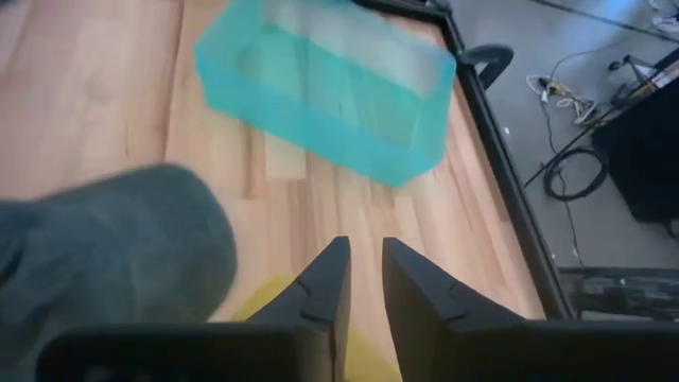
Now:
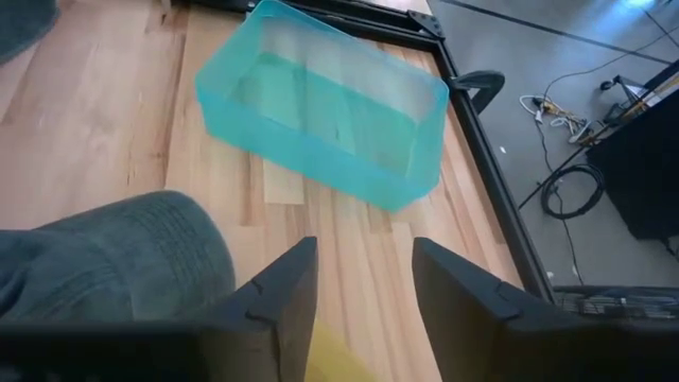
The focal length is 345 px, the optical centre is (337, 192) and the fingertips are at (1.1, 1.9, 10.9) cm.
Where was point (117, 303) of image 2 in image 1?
[119, 278]
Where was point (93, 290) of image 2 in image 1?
[94, 264]
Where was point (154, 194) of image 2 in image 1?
[156, 169]
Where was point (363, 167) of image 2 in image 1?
[367, 141]
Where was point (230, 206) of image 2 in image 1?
[232, 179]
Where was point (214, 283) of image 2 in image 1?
[215, 254]
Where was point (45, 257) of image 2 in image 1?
[44, 230]
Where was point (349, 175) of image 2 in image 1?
[353, 150]
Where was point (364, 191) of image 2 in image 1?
[367, 166]
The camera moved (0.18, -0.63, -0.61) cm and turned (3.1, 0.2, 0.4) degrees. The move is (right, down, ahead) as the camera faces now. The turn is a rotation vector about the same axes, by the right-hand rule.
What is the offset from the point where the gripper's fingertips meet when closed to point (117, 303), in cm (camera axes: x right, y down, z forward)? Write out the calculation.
Match in image 1: (119, 278)
Lens distortion: small
Without the rotation = (119, 278) rotated by (-3.1, -0.2, -0.4) degrees = (115, 300)
Shift in y = 300 - 303 = -3 px, too small to triangulate
Estimated depth: about 22.0 cm
Right of the camera: about -14.2 cm
Down from the camera: about 7.1 cm
From the fingertips = (right, down, depth) - fingertips = (-14.2, 7.1, 22.0) - (1.1, 1.9, 10.9) = (-15.3, 5.2, 11.1) cm
Would closing now pinch that exact spot? no
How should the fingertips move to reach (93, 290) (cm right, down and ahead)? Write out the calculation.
Match in image 1: (94, 264)
Lens distortion: small
Without the rotation = (94, 264) rotated by (-3.1, -0.2, -0.4) degrees = (90, 286)
Shift in y = 286 - 290 = -4 px, too small to triangulate
Estimated depth: about 21.4 cm
Right of the camera: about -15.3 cm
Down from the camera: about 6.1 cm
From the fingertips = (right, down, depth) - fingertips = (-15.3, 6.1, 21.4) - (1.1, 1.9, 10.9) = (-16.4, 4.2, 10.5) cm
Would closing now pinch that exact spot? no
